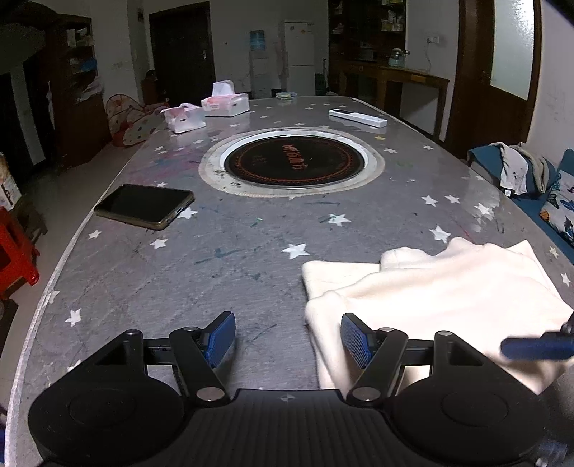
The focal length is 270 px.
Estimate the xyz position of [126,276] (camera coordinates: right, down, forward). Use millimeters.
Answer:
(-166, 25, 237)

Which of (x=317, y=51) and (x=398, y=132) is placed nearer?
(x=398, y=132)

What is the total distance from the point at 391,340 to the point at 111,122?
4385mm

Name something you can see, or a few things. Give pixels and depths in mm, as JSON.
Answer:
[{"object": "tabletop", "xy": [222, 259], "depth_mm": 252}, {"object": "cream garment", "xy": [431, 295], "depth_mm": 190}]

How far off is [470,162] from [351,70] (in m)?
1.654

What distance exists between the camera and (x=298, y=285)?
8.85 inches

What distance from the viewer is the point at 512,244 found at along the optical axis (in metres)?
0.255

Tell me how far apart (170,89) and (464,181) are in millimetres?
4780

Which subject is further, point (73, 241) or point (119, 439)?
point (73, 241)

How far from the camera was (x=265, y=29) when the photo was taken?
3.336 meters

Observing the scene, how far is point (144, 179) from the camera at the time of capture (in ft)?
1.342

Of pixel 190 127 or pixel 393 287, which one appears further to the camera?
pixel 190 127

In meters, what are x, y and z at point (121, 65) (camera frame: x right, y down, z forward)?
(-2.413, -2.689, 2.557)

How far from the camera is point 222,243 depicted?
269 mm

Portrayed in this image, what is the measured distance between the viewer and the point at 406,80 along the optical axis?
1.705 m

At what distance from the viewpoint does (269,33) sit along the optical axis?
11.126 feet

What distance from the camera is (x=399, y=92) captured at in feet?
8.112

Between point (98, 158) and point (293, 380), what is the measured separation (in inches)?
146.22
